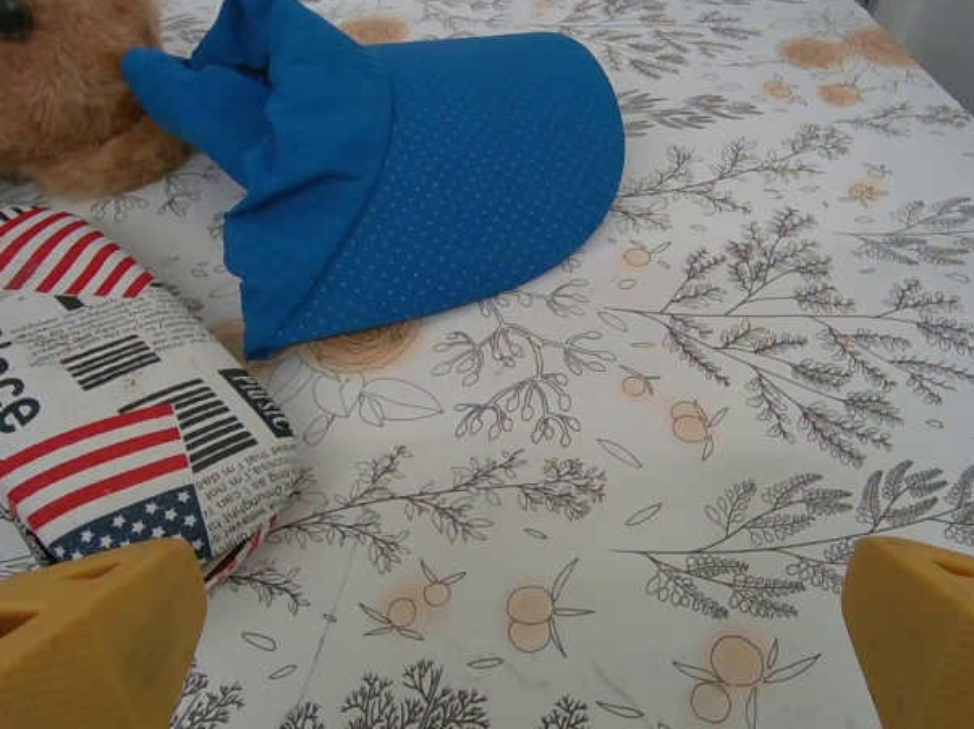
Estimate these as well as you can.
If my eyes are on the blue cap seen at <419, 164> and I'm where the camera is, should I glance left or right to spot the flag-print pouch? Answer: left
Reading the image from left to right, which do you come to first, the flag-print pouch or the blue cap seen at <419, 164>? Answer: the flag-print pouch
